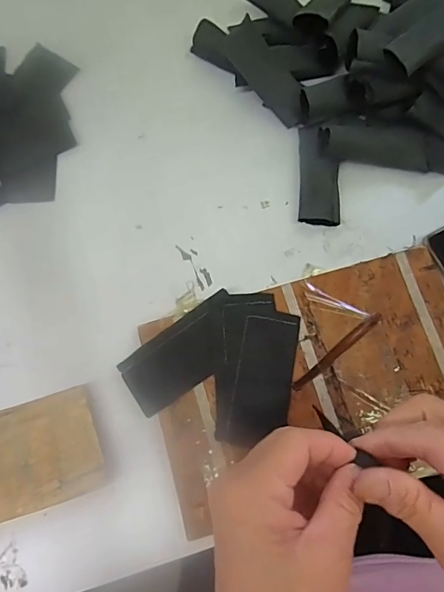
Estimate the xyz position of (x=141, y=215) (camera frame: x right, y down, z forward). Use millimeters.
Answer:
(-79, -79, 420)

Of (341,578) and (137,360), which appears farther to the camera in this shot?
(137,360)

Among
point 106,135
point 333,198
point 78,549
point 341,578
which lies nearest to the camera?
point 341,578

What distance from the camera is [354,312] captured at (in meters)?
0.38

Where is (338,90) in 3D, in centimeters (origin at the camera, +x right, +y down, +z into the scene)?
(11.0, -19.4, 40.4)

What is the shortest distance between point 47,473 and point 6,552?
74 mm

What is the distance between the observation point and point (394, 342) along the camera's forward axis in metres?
0.37

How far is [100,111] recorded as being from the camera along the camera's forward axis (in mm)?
459

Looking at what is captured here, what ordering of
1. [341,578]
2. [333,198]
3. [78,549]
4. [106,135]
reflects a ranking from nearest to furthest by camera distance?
[341,578]
[78,549]
[333,198]
[106,135]

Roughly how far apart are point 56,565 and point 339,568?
25.8 cm

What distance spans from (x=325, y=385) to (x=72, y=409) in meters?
0.21

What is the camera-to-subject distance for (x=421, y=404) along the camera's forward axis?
0.735ft

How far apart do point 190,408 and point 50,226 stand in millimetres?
226

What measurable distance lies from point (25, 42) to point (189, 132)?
225 millimetres

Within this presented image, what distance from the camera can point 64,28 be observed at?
0.49 m

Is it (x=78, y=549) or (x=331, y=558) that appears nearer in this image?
(x=331, y=558)

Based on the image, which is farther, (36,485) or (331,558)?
(36,485)

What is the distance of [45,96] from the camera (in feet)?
1.51

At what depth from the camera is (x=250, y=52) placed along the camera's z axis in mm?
418

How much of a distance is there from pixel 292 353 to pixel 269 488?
0.626 feet

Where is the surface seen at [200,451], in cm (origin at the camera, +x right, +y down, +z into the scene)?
(-1.7, 12.7, 35.1)

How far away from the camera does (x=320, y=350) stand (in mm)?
370

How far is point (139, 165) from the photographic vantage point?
43.9 centimetres
